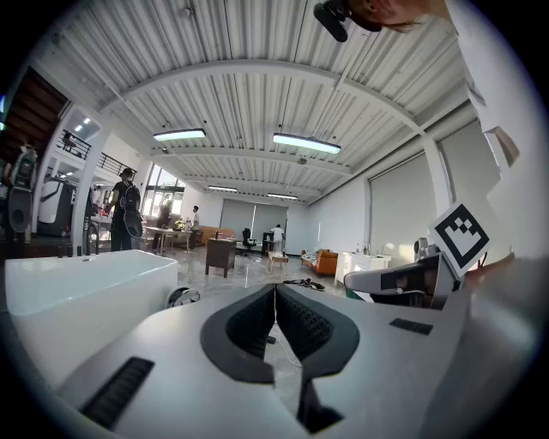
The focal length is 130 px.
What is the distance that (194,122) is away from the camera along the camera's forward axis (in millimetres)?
1941

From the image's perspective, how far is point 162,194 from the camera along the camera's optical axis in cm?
419.3

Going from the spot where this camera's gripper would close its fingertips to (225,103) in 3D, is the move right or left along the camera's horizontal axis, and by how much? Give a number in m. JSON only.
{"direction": "left", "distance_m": 0.774}

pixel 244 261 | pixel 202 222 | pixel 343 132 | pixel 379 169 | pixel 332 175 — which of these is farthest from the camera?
pixel 202 222

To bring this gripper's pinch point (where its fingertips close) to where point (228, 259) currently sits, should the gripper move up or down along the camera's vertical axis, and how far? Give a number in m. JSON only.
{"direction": "down", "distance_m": 0.741}

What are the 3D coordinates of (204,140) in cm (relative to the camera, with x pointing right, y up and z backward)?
(-157.7, 187.8, -252.4)

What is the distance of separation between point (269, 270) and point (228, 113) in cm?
371.2

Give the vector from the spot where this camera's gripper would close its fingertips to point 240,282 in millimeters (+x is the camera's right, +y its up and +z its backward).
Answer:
(-636, -1154, -2257)

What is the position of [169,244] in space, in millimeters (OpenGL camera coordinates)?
(-3701, -855, -3906)

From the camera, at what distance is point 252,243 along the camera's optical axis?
501.5 cm

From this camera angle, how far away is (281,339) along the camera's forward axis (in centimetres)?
102.4

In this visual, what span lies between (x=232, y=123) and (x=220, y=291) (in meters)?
2.98

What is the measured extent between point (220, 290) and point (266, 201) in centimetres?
377.4

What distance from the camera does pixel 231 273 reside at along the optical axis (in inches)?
111.58

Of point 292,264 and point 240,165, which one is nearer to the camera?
point 240,165

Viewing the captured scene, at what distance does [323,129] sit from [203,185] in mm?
4635

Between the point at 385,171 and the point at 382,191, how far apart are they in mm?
465

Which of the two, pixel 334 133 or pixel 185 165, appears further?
pixel 185 165

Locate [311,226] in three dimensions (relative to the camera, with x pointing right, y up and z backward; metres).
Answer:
(1.595, -0.237, -5.170)

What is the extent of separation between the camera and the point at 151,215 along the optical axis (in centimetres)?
403.3

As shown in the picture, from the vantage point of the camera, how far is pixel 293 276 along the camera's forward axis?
10.268 ft

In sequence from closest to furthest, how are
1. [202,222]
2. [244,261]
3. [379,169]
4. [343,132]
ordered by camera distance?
1. [343,132]
2. [379,169]
3. [244,261]
4. [202,222]

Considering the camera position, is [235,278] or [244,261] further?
[244,261]

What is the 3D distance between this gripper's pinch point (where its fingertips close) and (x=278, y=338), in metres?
1.45

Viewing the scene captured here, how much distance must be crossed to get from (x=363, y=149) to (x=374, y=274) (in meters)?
3.21

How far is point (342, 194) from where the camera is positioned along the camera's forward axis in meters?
3.68

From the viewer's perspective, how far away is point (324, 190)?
4600mm
